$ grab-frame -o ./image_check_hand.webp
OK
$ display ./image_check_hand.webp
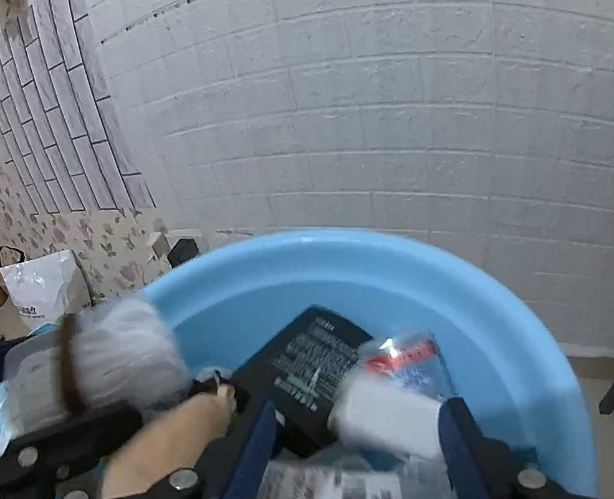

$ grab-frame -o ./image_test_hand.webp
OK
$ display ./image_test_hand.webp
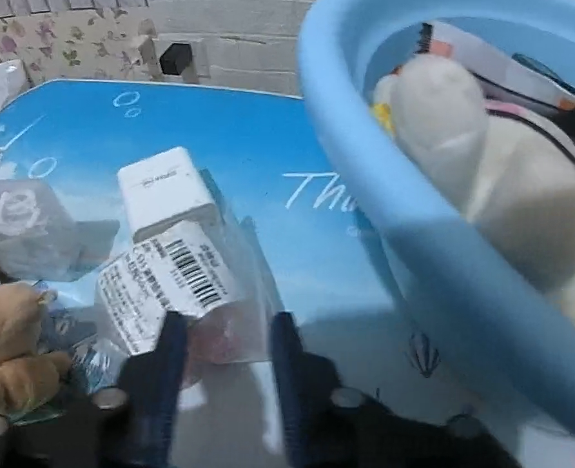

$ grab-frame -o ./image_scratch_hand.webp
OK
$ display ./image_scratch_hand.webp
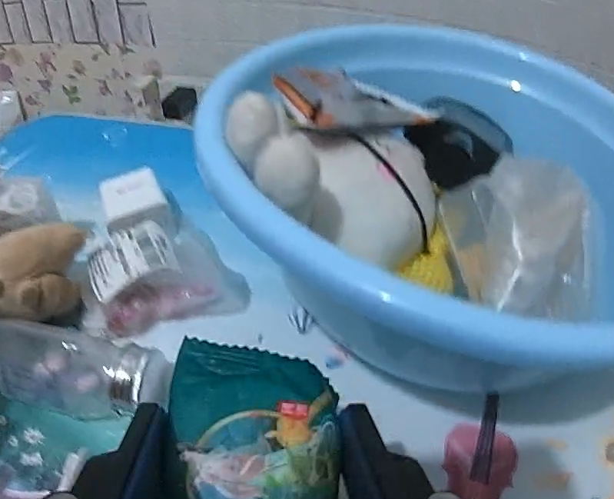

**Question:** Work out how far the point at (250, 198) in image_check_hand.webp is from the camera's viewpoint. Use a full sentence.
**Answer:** In camera coordinates, the point at (250, 198) in image_check_hand.webp has a depth of 28.7 inches.

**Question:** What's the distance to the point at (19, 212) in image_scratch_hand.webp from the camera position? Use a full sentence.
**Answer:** The point at (19, 212) in image_scratch_hand.webp lies at roughly 9.1 inches from the camera.

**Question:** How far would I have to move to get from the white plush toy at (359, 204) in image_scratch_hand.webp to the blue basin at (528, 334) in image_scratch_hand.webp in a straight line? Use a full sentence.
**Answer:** Measured point to point, the white plush toy at (359, 204) in image_scratch_hand.webp and the blue basin at (528, 334) in image_scratch_hand.webp are 3.4 inches apart.

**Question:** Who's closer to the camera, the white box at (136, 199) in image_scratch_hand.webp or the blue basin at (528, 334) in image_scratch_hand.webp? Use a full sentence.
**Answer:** Of the white box at (136, 199) in image_scratch_hand.webp and the blue basin at (528, 334) in image_scratch_hand.webp, nearest the camera position is the blue basin.

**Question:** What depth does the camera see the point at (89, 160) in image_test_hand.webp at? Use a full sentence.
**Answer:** The camera sees the point at (89, 160) in image_test_hand.webp at a depth of 8.7 inches.

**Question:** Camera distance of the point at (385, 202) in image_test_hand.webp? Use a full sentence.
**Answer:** Seen from the camera, the point at (385, 202) in image_test_hand.webp lies at a depth of 2.6 inches.

